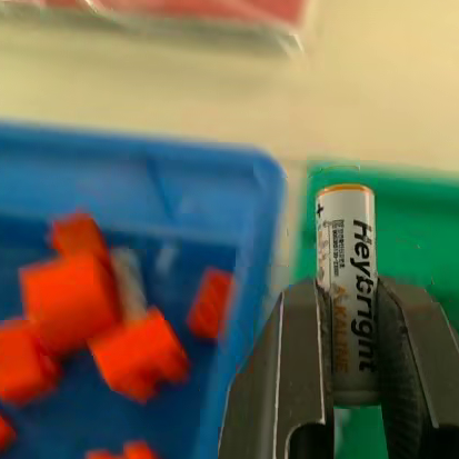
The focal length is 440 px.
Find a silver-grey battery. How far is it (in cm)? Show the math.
Pixel: (345, 291)
Endpoints: (345, 184), (349, 406)
Apparent size = sqrt((349 - 345)^2 + (406 - 184)^2) = 222 px
Physical size: about 4.9 cm
Depth = focal length * physical size / apparent size = 440 * 4.9 / 222 = 9.7 cm
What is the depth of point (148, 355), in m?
0.173
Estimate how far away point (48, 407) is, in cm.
18.4
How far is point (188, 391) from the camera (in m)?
0.183
